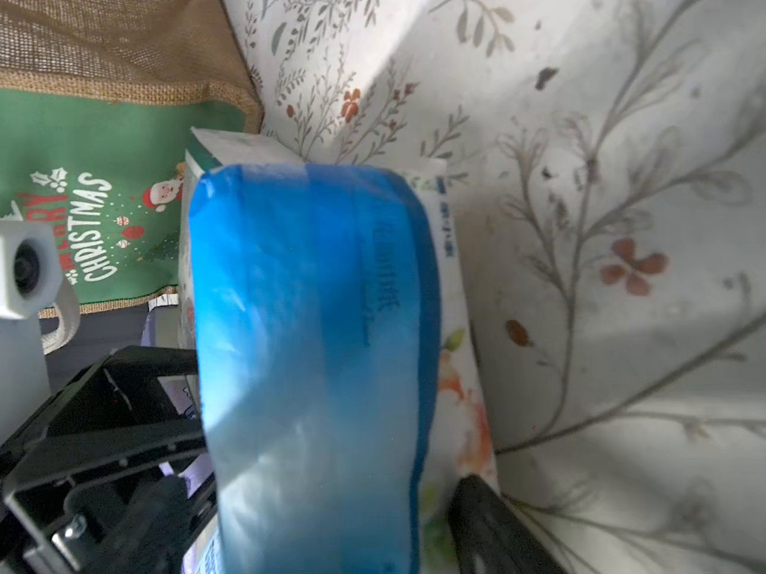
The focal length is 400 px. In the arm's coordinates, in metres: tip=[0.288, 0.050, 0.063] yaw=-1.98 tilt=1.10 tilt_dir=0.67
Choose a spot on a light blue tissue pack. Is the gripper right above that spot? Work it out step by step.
Light blue tissue pack: at (312, 243)
Where the gripper would land: (488, 444)
Offset right in the image ≈ 0.011 m, after correcting for the viewing angle (in raw pixels, the point is left of the landing spot)
Offset up in the image ≈ 0.056 m
Image right, in the arm's axes = (cos(yaw), sin(yaw)) = (cos(-1.98), sin(-1.98)) = (-0.398, -0.917)
Image up, in the arm's axes = (-sin(yaw), cos(yaw)) = (0.917, -0.398)
Move = offset right * image right + offset up * image up = 0.011 * (-0.398, -0.917) + 0.056 * (0.917, -0.398) = (0.047, -0.032) m
Goal = tip + move = (0.288, 0.050) + (0.047, -0.032) = (0.335, 0.018) m
Distance to move = sqrt(0.047^2 + (-0.032)^2) = 0.057 m
Lined up (within 0.02 m)? 0.057 >= 0.02, so no
